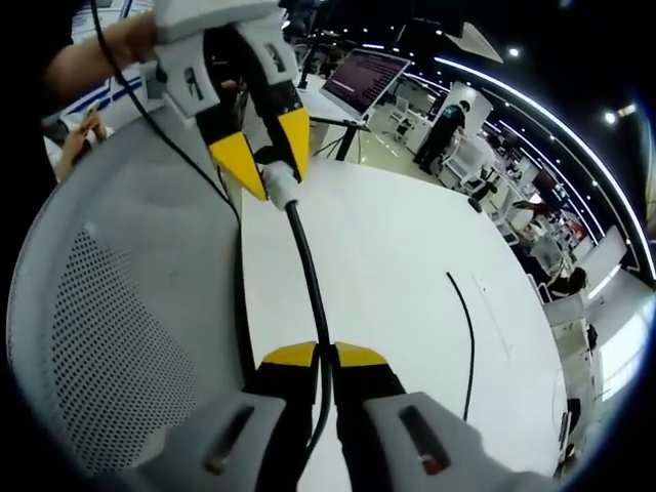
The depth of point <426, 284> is 41.8 cm.
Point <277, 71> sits 9.8 cm from the camera.
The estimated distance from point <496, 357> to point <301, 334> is 46.3 cm.
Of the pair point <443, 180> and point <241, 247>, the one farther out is point <443, 180>.
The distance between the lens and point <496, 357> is 34.8 cm.
